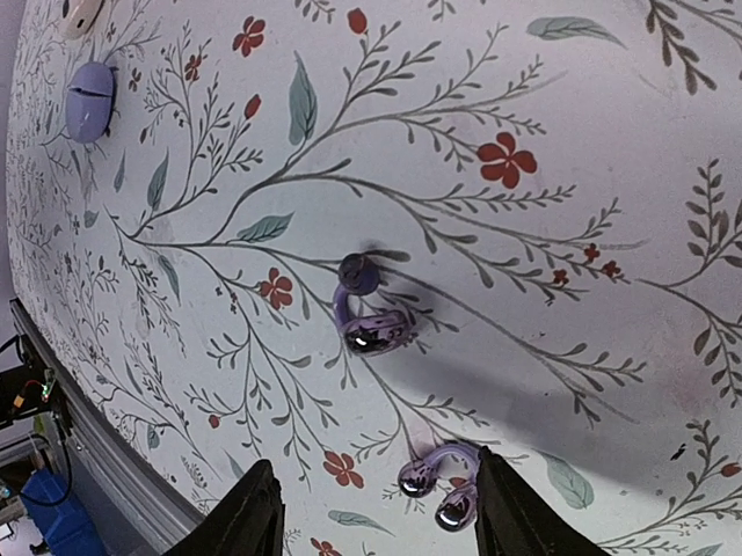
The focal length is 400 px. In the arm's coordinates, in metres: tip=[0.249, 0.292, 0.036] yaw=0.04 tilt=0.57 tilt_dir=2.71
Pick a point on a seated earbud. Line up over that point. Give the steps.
Seated earbud: at (419, 475)
Going straight down, the gripper lands at: (423, 424)
Gap right in the picture ≈ 0.002 m
Gap up in the picture ≈ -0.016 m
Picture right, in the arm's axes = (cos(yaw), sin(yaw)) = (cos(0.04), sin(0.04)) = (0.999, 0.040)
Picture up, in the arm's axes = (-sin(yaw), cos(yaw)) = (-0.040, 0.999)
Move = gap right × picture right + gap up × picture up = 0.002 × (0.999, 0.040) + (-0.016) × (-0.040, 0.999) = (0.003, -0.016) m
New position = tip + move = (0.249, 0.292) + (0.003, -0.016) = (0.252, 0.276) m
Distance to move = √(0.003² + (-0.016)²) = 0.016 m
Lined up to begin with (within 0.02 m)? 0.016 < 0.02, so yes
